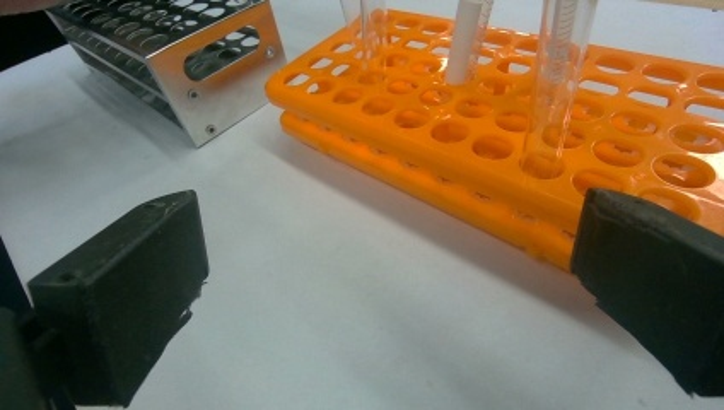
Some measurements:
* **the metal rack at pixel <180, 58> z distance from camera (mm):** 247
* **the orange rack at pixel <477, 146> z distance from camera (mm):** 173
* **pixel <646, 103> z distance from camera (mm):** 174
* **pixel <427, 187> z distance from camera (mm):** 193
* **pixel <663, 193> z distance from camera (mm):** 139
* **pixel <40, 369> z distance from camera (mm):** 53
